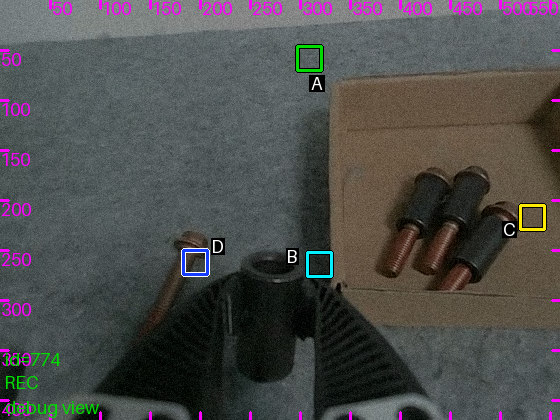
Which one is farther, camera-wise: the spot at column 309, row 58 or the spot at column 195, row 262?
spot at column 309, row 58
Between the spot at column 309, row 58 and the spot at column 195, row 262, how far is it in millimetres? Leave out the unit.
235
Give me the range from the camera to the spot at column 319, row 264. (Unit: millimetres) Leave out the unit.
223
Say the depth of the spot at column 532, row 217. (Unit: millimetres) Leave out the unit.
228
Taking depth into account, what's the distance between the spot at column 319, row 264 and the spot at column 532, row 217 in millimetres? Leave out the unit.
126
